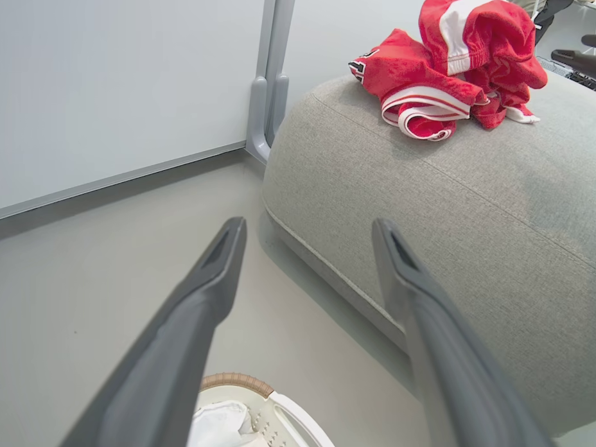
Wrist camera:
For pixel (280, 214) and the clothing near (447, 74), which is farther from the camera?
Pixel (280, 214) is more distant.
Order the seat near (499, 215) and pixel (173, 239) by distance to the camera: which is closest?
The seat near (499, 215).
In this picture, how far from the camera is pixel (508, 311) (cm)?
It's about 33.1 cm away.
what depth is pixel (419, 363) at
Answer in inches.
The depth is 2.9 in.
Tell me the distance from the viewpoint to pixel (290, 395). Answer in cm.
Depth: 45.7 cm.
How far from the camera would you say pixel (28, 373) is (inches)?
That's 15.8 in.
